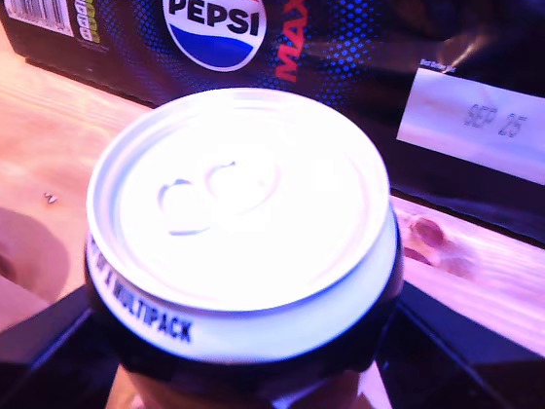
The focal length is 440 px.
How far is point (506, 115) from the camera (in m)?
0.171
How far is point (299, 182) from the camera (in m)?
0.081
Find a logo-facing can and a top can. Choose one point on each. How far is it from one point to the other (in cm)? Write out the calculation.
Logo-facing can: pixel (245, 255), depth: about 7.0 cm
Top can: pixel (238, 200), depth: about 7.8 cm
Gap in the image plane: about 0.8 cm
Depth gap = 7.8 - 7.0 = 0.8 cm
Straight-line distance = sqrt(gap in the image plane^2 + depth gap^2) = sqrt(0.8^2 + 0.8^2) = 1.1 cm
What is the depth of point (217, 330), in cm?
6.5
